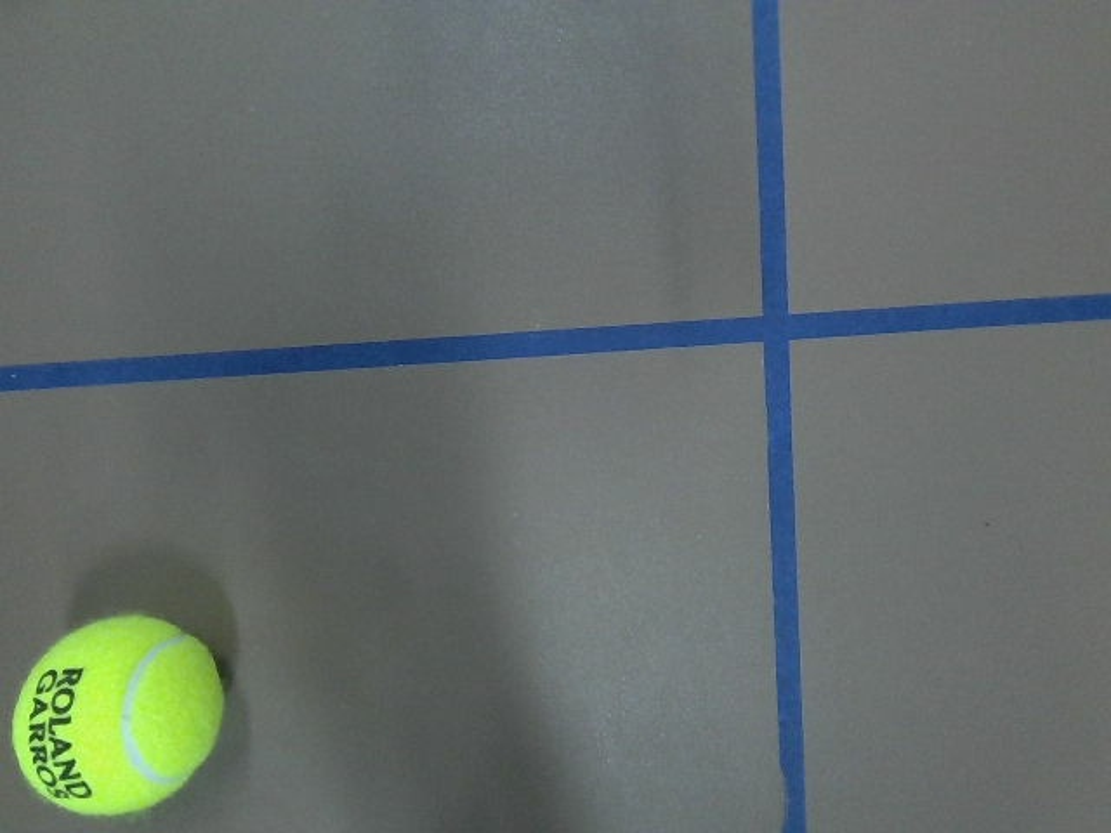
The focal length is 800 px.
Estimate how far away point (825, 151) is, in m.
0.310
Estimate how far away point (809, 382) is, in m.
0.318
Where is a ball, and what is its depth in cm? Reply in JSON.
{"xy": [117, 715], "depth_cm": 26.9}
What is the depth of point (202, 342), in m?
0.319
